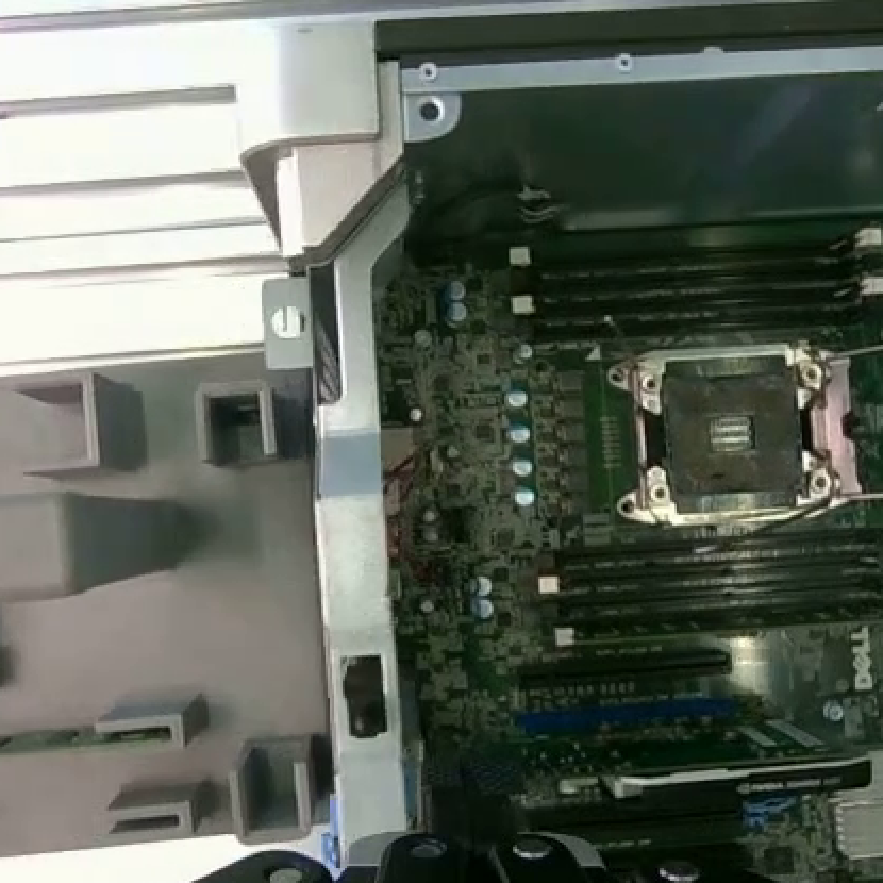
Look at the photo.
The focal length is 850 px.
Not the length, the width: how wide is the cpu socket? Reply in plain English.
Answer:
I'd estimate 0.084m.
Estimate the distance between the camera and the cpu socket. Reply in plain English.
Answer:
0.359m or so.
